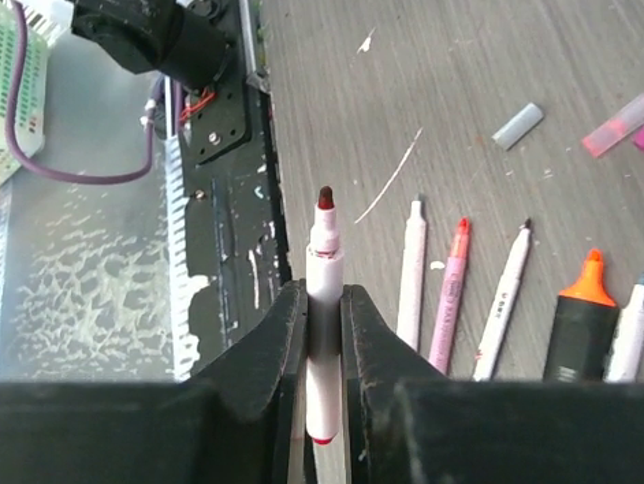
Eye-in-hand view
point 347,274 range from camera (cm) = 37.7
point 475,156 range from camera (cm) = 33.6
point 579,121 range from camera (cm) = 30.1
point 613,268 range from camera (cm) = 27.4
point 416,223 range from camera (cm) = 34.5
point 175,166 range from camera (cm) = 52.9
